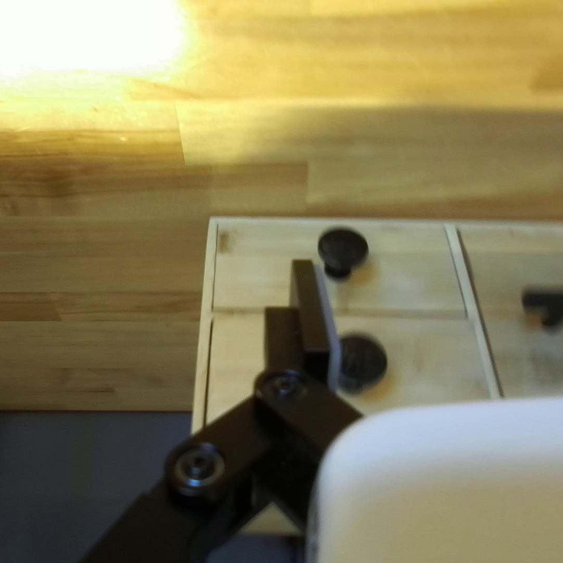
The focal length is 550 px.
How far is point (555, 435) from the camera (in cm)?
7.2
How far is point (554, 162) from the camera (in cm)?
33.9
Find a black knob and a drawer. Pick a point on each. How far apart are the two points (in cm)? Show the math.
Black knob: pixel (343, 249), depth ≈ 32.7 cm
Drawer: pixel (403, 282), depth ≈ 32.6 cm
Difference across the image ≈ 4.0 cm
Depth difference = 32.7 − 32.6 = 0.1 cm
Total distance = √(difference across the image² + depth difference²) = √(4.0² + 0.1²) = 4.0 cm
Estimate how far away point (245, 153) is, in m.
0.338
